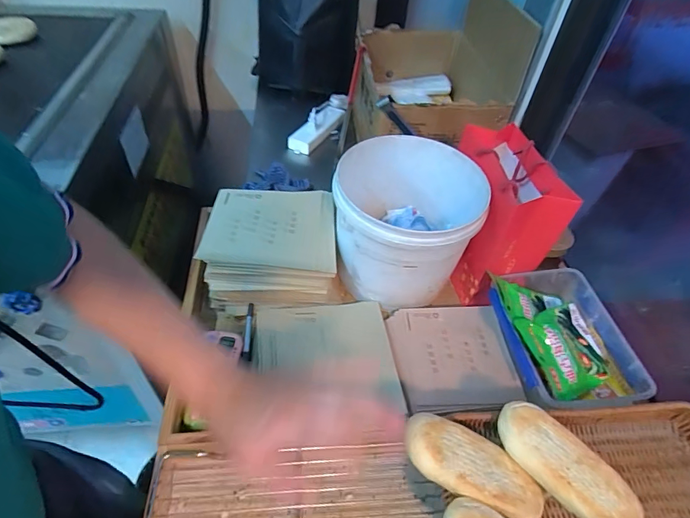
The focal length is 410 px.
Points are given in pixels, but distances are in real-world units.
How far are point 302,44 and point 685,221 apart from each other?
1809 millimetres

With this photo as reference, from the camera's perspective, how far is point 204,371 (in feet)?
1.098

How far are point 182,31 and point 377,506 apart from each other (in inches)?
64.63

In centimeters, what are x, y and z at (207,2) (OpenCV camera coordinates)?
(-48.3, -90.0, 143.3)

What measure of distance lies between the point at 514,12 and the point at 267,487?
0.941 m

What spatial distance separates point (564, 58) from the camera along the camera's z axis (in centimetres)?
66.7

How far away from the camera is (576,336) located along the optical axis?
0.611 metres

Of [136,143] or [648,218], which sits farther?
[648,218]

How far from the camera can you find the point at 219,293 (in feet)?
1.983

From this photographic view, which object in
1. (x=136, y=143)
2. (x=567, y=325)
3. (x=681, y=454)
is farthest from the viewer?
(x=136, y=143)

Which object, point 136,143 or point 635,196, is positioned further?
point 635,196

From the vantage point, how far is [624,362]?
55.9cm

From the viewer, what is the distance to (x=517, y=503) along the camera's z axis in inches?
15.37

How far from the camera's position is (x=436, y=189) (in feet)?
2.242

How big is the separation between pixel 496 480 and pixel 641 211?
1940 mm

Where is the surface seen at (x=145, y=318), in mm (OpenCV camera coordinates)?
(-163, 49, 332)

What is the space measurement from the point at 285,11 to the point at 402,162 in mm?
634

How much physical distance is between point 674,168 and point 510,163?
61.23 inches

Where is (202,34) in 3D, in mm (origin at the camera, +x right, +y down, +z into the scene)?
(-526, -824, 1501)

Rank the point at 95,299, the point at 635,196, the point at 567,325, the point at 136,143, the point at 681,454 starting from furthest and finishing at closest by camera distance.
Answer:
the point at 635,196 > the point at 136,143 > the point at 567,325 > the point at 681,454 > the point at 95,299

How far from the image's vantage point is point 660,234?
74.11 inches

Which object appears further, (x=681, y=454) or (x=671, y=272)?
(x=671, y=272)

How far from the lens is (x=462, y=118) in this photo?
2.473 ft
